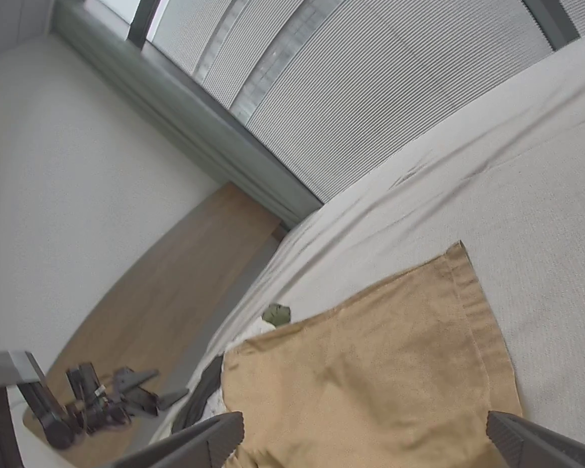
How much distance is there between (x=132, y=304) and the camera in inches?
39.38

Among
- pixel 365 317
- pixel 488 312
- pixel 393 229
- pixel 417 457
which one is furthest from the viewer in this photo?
pixel 393 229

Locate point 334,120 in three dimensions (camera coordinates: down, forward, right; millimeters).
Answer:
(-556, 1238, 182)

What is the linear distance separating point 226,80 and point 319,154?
2.194ft

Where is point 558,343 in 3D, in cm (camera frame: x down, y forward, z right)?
(6.3, 9.6, 16.3)

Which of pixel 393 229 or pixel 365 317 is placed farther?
pixel 393 229

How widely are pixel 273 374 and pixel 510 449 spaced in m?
0.379

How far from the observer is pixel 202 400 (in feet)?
1.740

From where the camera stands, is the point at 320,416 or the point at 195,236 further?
the point at 195,236

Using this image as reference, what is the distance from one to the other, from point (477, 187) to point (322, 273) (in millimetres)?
368

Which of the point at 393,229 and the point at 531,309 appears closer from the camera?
the point at 531,309

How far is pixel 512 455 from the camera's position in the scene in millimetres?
43

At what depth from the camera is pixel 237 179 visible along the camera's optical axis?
1.511 metres

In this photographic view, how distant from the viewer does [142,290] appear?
3.444ft

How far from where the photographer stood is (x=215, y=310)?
3.791ft

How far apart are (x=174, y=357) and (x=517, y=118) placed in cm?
129.1

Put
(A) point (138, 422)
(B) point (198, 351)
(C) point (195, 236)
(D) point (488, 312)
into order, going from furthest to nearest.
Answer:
(C) point (195, 236) > (B) point (198, 351) > (A) point (138, 422) > (D) point (488, 312)

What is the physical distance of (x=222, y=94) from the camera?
1.454m

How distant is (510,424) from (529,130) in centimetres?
46.3

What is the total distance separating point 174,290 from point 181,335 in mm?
193

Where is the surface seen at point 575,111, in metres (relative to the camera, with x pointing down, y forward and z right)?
(-0.216, 0.231, 0.396)

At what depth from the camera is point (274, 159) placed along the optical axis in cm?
147.3

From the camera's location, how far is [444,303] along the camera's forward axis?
21.3cm
